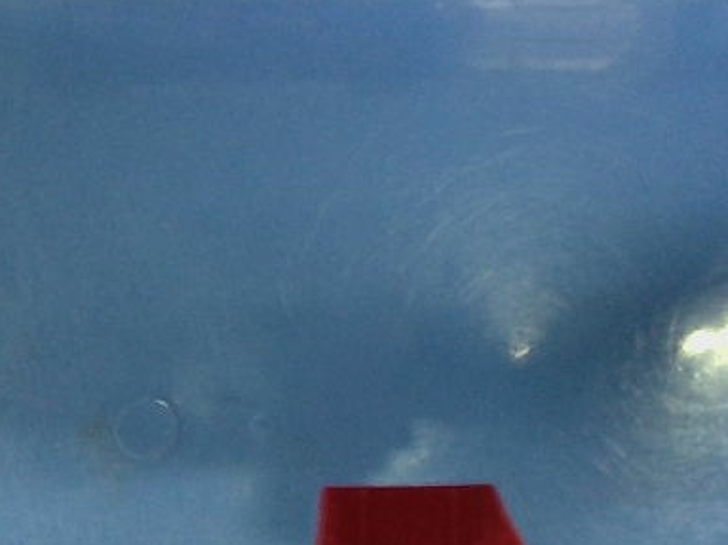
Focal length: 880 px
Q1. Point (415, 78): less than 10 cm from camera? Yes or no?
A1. No.

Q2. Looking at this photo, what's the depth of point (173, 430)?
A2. 22.8 cm.

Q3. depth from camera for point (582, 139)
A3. 23.0 cm.

